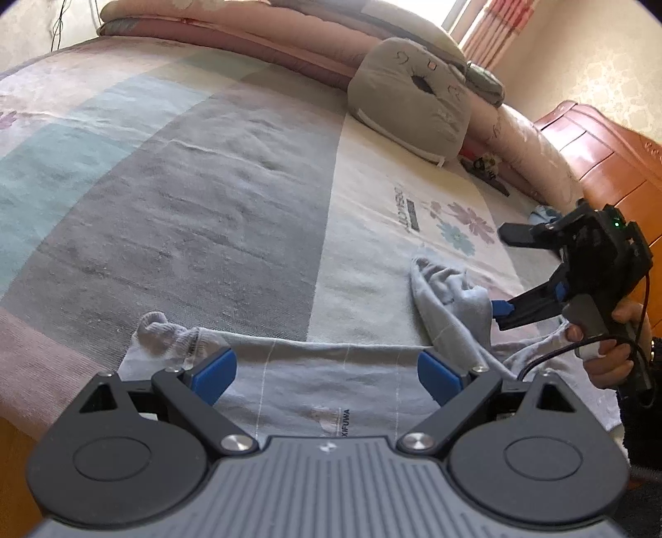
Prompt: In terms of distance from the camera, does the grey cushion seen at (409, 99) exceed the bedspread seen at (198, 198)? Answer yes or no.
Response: Yes

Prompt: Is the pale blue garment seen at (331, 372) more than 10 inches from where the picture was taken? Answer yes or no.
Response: No

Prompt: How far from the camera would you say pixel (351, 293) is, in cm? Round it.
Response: 27 centimeters

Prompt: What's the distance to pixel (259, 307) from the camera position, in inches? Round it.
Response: 9 inches

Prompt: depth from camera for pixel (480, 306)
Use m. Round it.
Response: 0.26 meters

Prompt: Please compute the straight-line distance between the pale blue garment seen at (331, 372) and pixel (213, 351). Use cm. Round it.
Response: 8 centimeters

